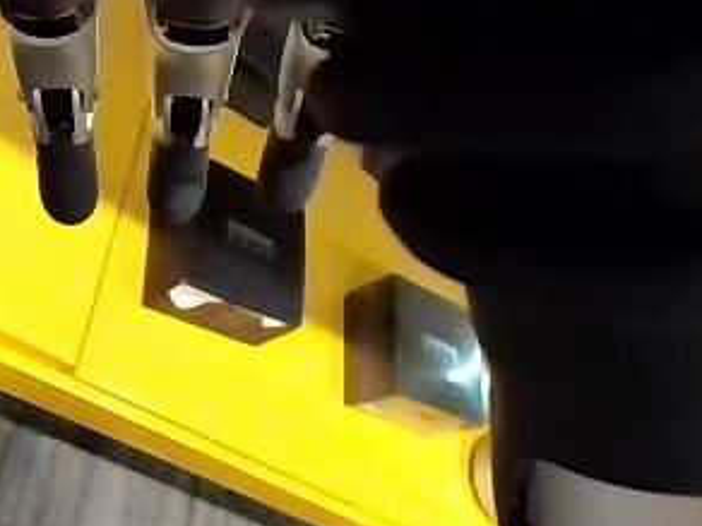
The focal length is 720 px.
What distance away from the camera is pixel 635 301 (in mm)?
70

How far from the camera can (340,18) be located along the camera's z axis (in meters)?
0.06

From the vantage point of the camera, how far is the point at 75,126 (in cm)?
15.7

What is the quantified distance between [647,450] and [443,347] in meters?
0.53

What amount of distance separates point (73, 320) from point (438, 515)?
35.6 centimetres

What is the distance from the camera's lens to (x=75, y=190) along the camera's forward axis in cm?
17.2

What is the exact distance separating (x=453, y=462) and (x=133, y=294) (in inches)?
13.19

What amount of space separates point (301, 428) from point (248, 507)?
0.26m

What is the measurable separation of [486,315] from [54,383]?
382 millimetres

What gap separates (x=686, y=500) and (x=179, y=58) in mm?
107

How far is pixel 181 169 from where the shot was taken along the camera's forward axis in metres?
0.17

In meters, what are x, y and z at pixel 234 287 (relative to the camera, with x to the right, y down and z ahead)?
(-0.080, 0.016, 0.488)

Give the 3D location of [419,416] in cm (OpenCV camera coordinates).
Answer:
(5.2, 12.5, 60.1)

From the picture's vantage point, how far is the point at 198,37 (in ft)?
0.42

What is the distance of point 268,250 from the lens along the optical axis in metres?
0.52

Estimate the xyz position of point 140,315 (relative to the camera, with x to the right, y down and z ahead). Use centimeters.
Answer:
(-14.1, 3.5, 46.6)

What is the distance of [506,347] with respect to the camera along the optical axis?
0.09 m

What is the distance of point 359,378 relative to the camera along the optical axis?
58.7 cm
